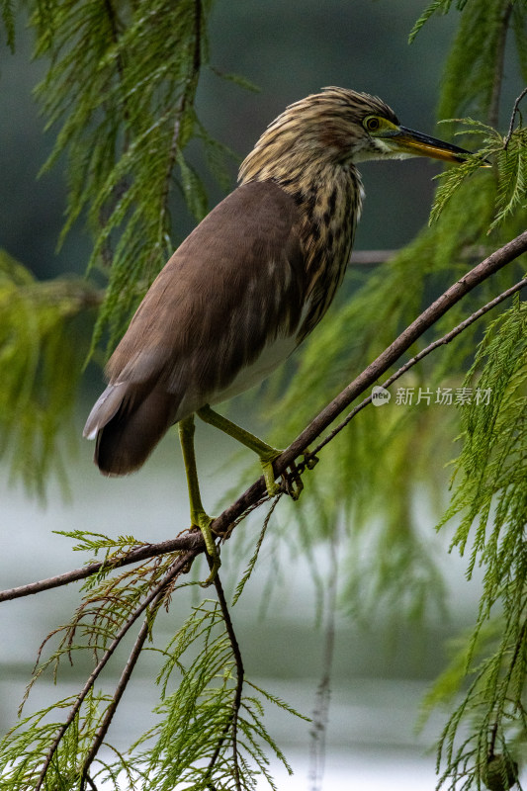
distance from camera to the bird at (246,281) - 1078 millimeters
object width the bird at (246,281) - 111 millimeters
